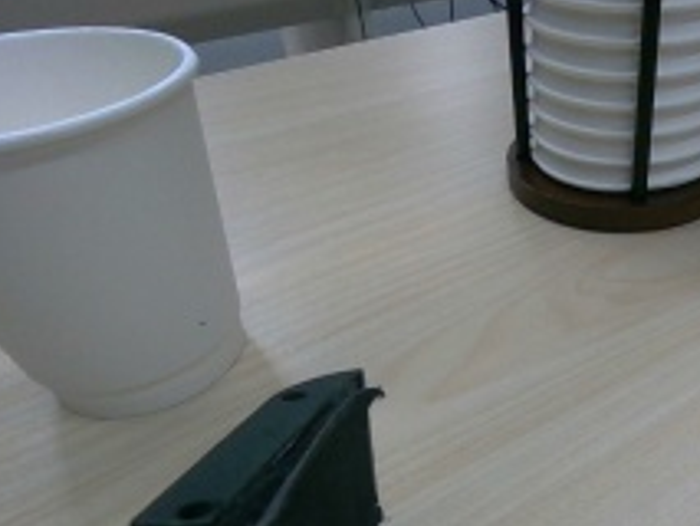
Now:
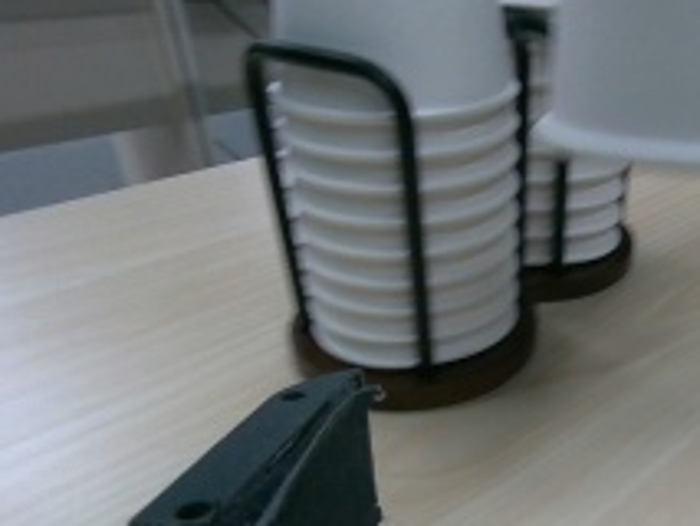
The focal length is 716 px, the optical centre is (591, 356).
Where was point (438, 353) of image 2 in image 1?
[650, 178]
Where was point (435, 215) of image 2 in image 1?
[667, 35]
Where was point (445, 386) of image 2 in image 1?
[654, 209]
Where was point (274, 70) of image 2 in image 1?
out of view
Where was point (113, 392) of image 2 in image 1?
[360, 203]
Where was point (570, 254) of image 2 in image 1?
out of view
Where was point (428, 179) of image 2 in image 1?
out of view
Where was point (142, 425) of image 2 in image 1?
[389, 229]
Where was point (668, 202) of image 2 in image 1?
out of view
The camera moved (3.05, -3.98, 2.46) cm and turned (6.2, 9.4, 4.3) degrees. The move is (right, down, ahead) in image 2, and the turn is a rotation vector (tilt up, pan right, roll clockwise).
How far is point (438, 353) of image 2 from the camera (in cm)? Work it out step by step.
Match in image 1: (650, 178)
Lens distortion: small
With the camera's turn undone = (650, 178) rotated by (-6.2, -9.4, -4.3) degrees = (522, 259)
Shift in y = 259 − 353 = -94 px
Pixels from centre = 259 − 356 = -97 px
Depth = (focal length × move down − pixels from centre × move ahead) ÷ shift = (716 × (-3.98) − (-97) × 2.46) ÷ (-94) = (-2849.68 − (-238.62)) ÷ (-94) = -2611.06 ÷ (-94) = 27.8 cm
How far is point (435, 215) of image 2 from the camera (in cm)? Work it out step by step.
Match in image 1: (667, 35)
Lens distortion: small
With the camera's turn undone = (667, 35) rotated by (-6.2, -9.4, -4.3) degrees = (528, 124)
Shift in x = 528 − 435 = 93 px
Pixels from centre = 528 − 591 = -63 px
Depth = (focal length × move right − pixels from centre × move ahead) ÷ shift = (716 × 3.05 − (-63) × 2.46) ÷ 93 = (2183.8 − (-154.98)) ÷ 93 = 2338.78 ÷ 93 = 25.1 cm
